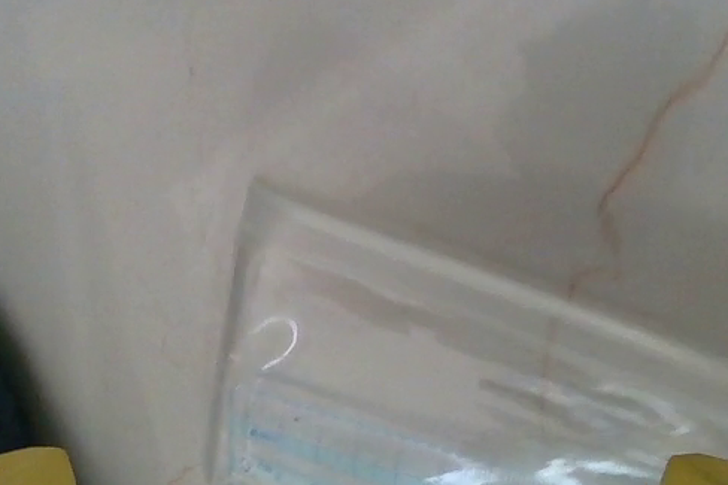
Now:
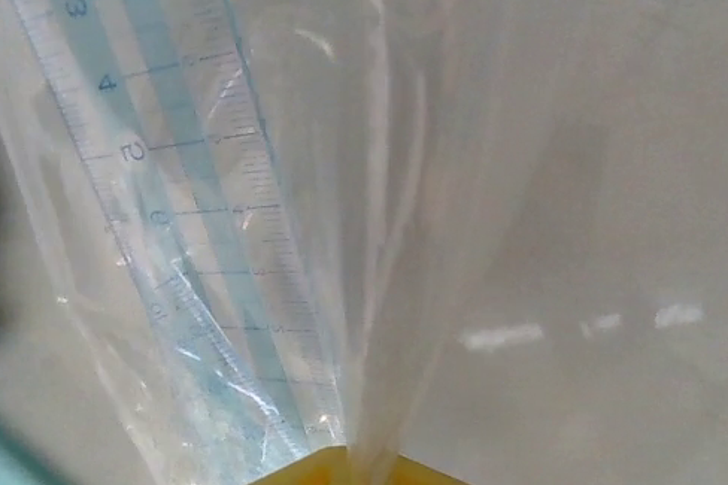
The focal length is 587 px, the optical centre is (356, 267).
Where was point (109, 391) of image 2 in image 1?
out of view
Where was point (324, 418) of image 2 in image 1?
out of view
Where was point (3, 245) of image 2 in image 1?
out of view
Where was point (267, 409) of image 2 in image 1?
out of view
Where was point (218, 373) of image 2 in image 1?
out of view
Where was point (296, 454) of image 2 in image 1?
out of view
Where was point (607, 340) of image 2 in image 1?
out of view
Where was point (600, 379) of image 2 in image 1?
out of view
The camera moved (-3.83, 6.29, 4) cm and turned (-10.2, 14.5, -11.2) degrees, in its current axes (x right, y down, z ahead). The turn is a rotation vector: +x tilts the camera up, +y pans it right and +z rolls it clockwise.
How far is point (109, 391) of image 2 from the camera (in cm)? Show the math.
Match in image 1: out of view, so can't triangulate
Depth ≈ 15.0 cm
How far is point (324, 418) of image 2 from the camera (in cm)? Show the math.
Match in image 1: out of view, so can't triangulate
Depth ≈ 13.7 cm
